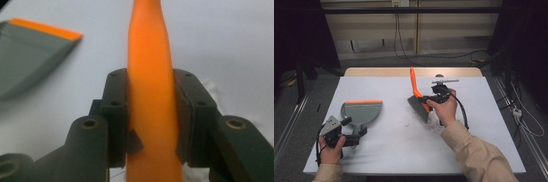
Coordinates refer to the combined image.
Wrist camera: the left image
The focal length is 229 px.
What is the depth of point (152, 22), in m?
0.098
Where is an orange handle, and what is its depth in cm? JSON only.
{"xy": [151, 78], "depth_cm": 9.2}
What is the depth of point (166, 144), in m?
0.083
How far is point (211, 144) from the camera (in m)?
0.076
